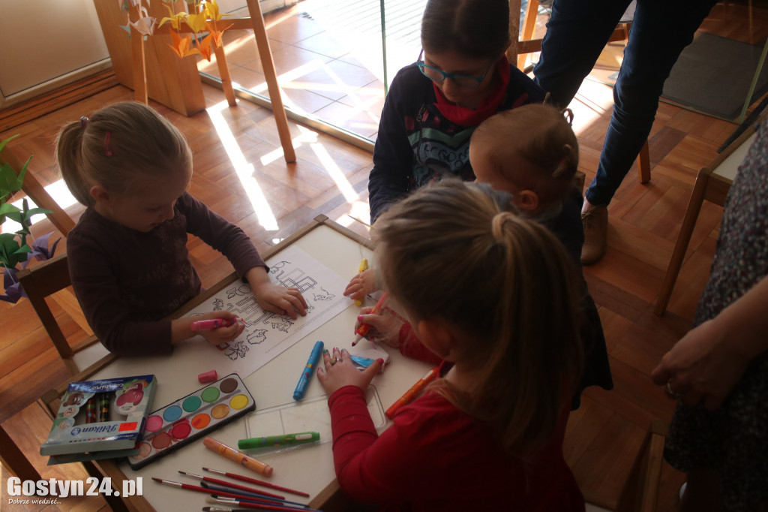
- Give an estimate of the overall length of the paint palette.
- Approx. 20.8 cm
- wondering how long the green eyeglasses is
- Approx. 12.2 cm
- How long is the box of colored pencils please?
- Approx. 20.4 cm
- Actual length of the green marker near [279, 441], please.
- Approx. 12.2 cm
